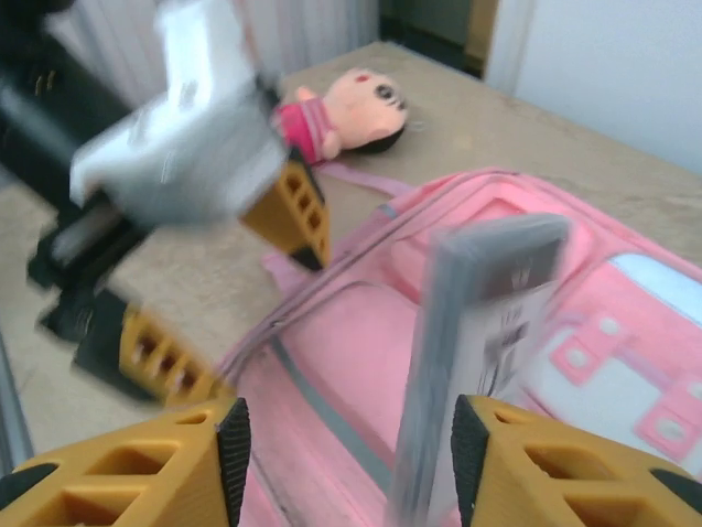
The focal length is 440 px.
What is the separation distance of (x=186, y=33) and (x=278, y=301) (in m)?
0.306

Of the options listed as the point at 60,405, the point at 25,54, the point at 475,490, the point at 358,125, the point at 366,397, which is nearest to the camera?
the point at 475,490

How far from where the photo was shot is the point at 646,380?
0.263 m

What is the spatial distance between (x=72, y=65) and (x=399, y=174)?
40.7 centimetres

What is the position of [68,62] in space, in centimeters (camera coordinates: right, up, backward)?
(-11.5, 8.2, -17.4)

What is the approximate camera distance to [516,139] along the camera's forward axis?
0.580 meters

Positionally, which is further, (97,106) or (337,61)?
(337,61)

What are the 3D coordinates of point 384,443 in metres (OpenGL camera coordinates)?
(0.018, -0.099, -0.238)

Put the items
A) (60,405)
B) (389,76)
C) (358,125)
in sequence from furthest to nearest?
(389,76) > (358,125) > (60,405)

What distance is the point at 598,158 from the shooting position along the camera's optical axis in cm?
54.2

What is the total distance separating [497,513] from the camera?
69mm

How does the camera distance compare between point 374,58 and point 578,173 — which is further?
point 374,58

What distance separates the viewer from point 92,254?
0.166m

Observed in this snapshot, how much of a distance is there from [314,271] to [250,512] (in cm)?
13.4

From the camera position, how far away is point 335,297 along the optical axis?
1.029ft

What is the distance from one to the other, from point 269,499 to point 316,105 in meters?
0.432

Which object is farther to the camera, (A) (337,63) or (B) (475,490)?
(A) (337,63)

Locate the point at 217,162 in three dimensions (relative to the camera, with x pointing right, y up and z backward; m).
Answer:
(-0.038, 0.029, -0.123)

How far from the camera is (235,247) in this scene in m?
0.471

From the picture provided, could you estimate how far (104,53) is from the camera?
1.999 feet

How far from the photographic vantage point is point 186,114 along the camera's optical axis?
0.117m

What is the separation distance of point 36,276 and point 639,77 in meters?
0.691

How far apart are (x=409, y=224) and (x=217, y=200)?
0.859 ft
